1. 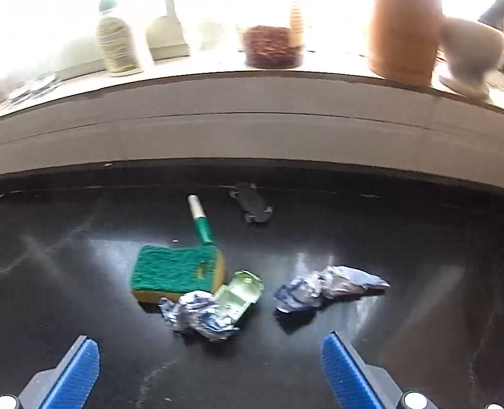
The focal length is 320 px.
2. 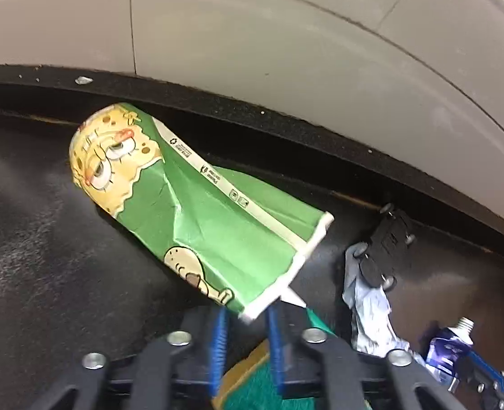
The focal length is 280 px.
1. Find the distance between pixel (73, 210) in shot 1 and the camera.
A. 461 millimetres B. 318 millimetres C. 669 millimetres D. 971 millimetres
A. 461 millimetres
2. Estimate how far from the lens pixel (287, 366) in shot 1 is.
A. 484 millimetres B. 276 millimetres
B. 276 millimetres
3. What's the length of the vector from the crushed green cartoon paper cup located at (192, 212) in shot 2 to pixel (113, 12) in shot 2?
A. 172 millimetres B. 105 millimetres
B. 105 millimetres
